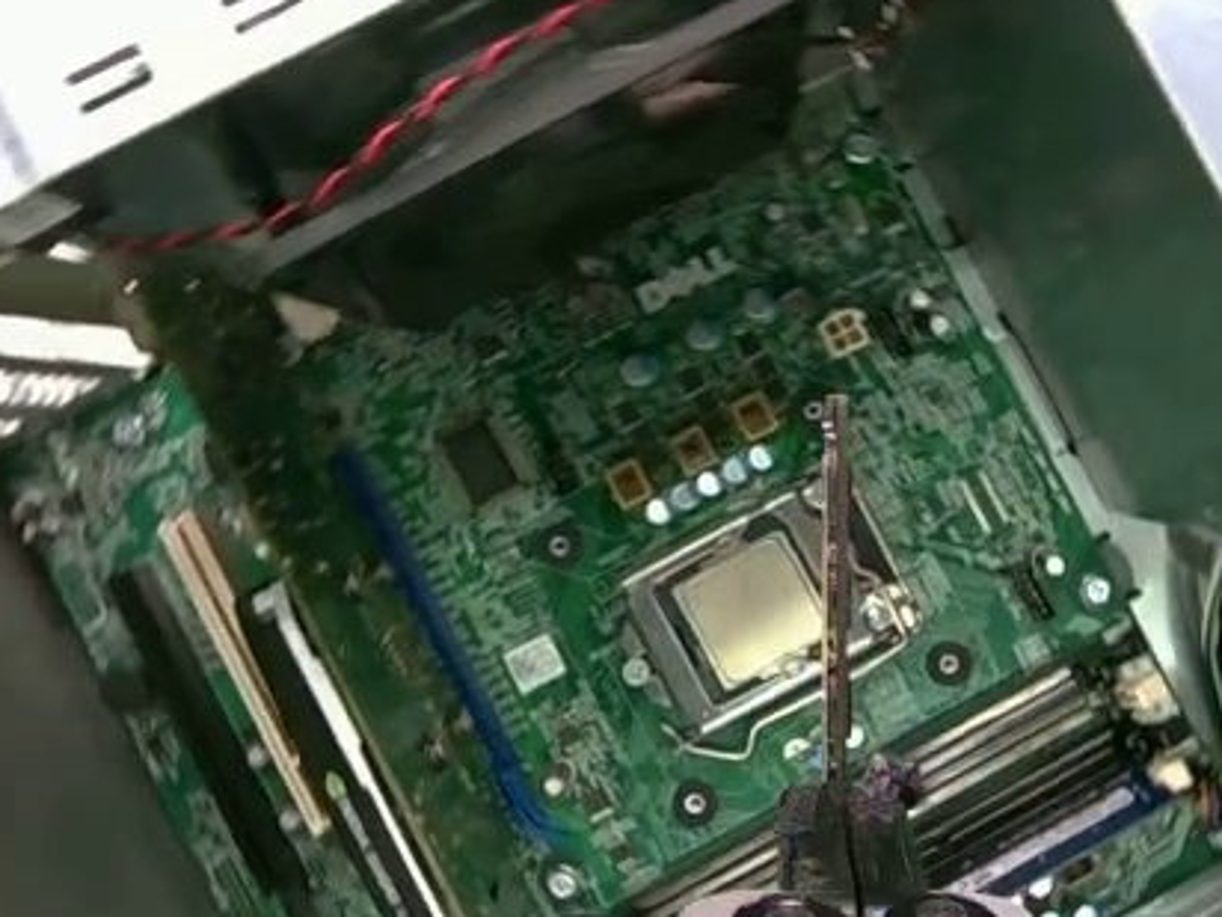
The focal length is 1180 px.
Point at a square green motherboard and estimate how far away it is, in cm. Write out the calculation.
Pixel: (449, 612)
Edge pixels: (134, 739), (1062, 481)
Span in the image = sqrt((1062 - 134)^2 + (739 - 481)^2) = 963 px
True span: about 24.9 cm
Distance = focal length * true span / span in the image = 1180 * 24.9 / 963 = 30.5 cm
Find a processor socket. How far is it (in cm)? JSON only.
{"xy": [731, 609], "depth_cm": 30.1}
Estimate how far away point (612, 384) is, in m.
0.309
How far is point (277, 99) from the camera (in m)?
0.163
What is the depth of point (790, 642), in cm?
30.1
